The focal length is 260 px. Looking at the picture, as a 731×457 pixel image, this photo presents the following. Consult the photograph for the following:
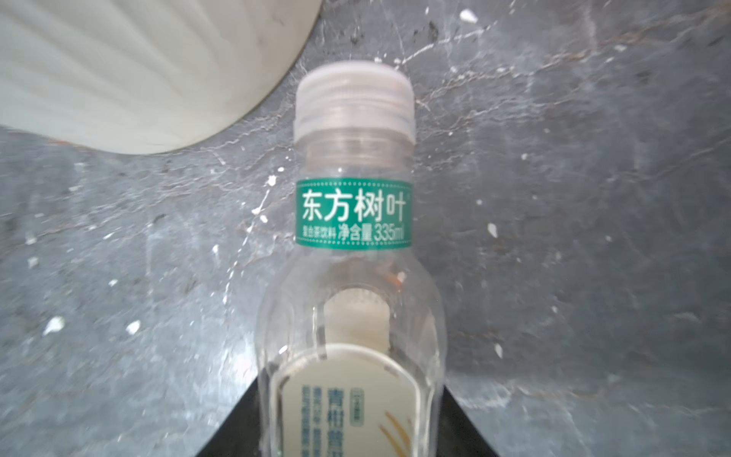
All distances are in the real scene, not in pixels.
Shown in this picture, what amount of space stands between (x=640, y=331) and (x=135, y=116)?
0.802ft

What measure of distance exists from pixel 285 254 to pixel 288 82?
89mm

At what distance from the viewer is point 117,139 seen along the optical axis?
11.9 cm

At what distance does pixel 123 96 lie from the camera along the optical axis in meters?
0.091

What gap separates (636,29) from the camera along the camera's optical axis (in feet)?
0.416

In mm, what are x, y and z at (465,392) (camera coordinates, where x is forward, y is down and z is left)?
(130, 78, -59)

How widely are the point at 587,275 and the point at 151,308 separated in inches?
9.18

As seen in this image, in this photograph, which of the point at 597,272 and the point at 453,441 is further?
the point at 597,272

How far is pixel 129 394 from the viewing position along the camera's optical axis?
148mm

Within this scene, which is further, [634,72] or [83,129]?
[634,72]

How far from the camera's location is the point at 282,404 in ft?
0.198

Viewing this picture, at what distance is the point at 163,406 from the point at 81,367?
0.184 feet

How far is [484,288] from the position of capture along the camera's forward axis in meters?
0.131

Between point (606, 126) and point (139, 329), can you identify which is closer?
point (606, 126)

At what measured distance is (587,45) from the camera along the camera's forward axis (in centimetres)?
12.9

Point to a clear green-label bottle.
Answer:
(352, 316)

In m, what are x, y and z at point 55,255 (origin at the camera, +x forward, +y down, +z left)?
(0.155, 0.015, 0.178)

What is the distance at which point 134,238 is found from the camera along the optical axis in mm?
150
